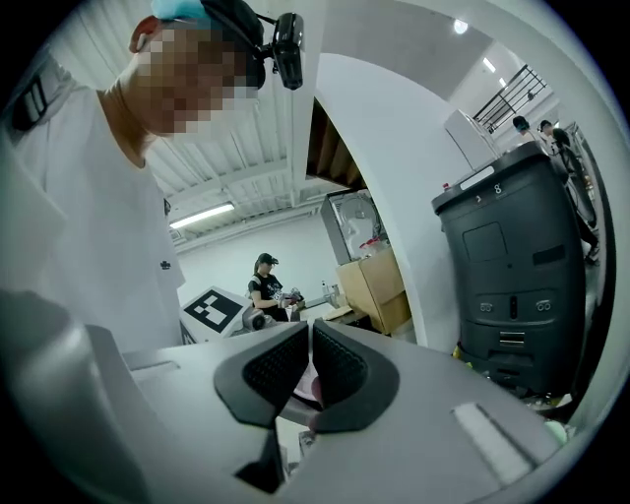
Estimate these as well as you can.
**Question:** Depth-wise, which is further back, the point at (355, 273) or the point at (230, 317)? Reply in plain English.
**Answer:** Probably the point at (355, 273).

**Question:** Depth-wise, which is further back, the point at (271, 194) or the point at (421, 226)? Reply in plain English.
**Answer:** Probably the point at (271, 194).

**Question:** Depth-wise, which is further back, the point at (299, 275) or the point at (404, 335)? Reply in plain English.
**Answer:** Probably the point at (299, 275).

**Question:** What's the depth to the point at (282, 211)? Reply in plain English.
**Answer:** Depth: 337.4 centimeters.

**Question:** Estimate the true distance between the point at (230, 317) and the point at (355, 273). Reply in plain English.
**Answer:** The distance is about 79.6 centimeters.

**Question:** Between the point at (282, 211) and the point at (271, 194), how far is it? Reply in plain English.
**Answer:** Best guess: 61.4 centimeters.

